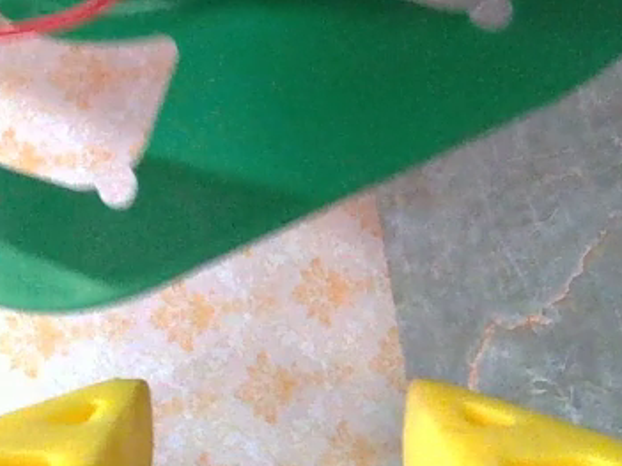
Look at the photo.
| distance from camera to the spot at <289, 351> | 61 centimetres |
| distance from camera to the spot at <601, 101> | 31 centimetres |
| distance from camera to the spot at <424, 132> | 11 centimetres |
